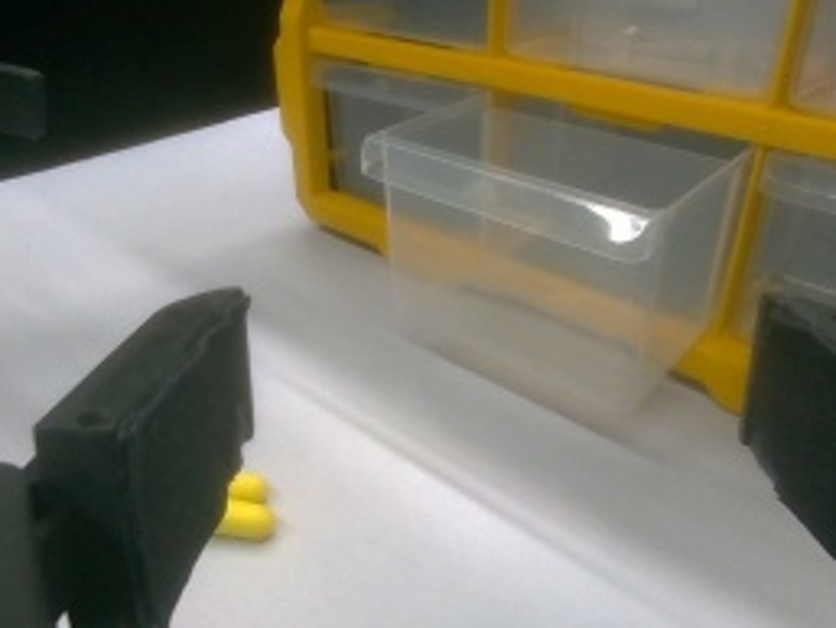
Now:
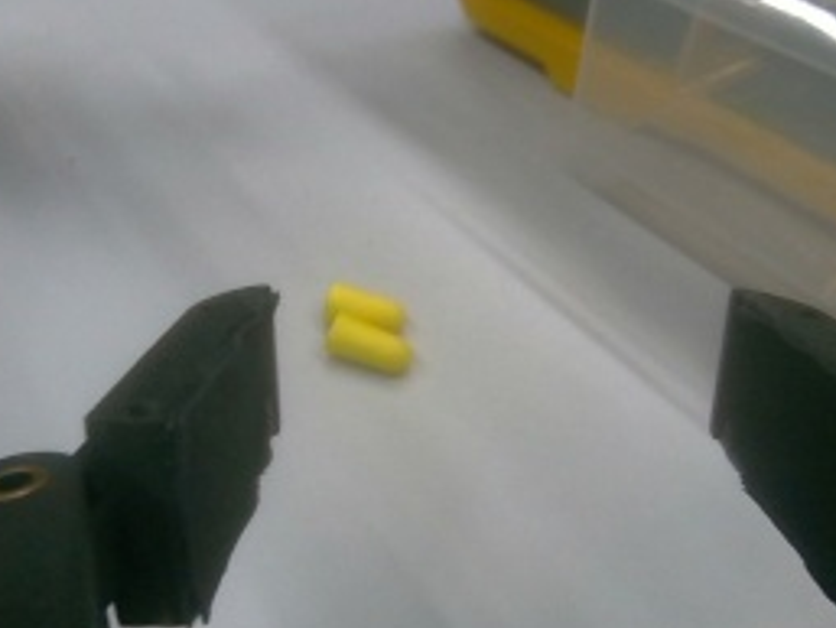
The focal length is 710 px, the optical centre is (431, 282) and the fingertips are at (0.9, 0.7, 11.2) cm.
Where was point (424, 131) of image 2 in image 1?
[276, 320]
